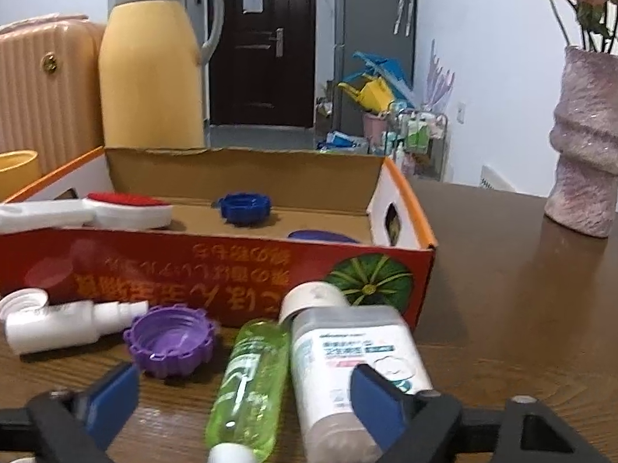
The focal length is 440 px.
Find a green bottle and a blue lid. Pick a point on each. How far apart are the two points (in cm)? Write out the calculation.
Green bottle: pixel (245, 412), depth ~ 19.0 cm
Blue lid: pixel (242, 209), depth ~ 42.6 cm
Difference across the image ~ 12.4 cm
Depth difference = 42.6 - 19.0 = 23.6 cm
Distance = sqrt(difference across the image**2 + depth difference**2) = sqrt(12.4**2 + 23.6**2) = 26.7 cm
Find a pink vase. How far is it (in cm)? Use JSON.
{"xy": [595, 133], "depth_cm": 37.7}
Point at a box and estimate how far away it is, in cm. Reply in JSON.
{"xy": [232, 272], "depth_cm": 26.5}
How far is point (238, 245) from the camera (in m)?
0.26
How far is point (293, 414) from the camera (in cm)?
22.2
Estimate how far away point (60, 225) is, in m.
0.28
